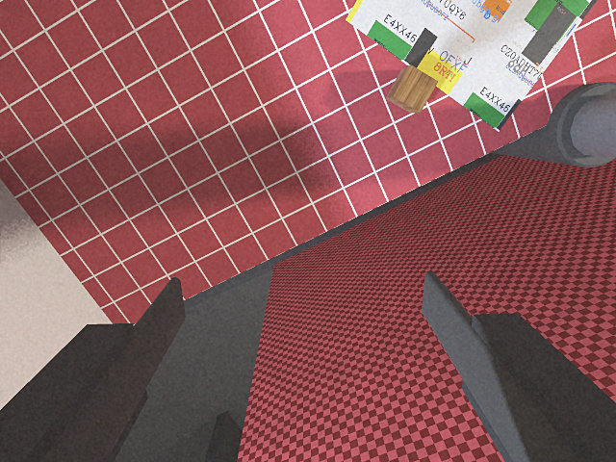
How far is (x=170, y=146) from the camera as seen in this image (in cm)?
39.4

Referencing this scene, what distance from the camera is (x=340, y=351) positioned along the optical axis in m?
0.744

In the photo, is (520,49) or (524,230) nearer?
(520,49)

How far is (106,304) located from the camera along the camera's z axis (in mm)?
450

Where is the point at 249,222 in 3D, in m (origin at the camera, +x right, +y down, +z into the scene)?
(-0.071, -0.010, 0.422)

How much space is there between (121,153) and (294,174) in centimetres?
19.7

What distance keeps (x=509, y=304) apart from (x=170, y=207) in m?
0.598

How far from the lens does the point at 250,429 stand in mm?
662

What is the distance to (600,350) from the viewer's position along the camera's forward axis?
18.93 inches

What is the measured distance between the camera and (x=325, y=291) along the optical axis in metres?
1.025

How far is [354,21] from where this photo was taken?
0.361 meters

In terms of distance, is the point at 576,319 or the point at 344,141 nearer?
the point at 344,141

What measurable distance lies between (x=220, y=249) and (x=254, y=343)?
4.061 feet

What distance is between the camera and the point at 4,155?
0.393 metres

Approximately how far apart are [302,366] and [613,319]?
1.802 feet

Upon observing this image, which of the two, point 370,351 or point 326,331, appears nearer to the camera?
point 370,351

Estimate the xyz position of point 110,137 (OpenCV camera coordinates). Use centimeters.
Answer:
(-22.1, -10.5, 39.0)
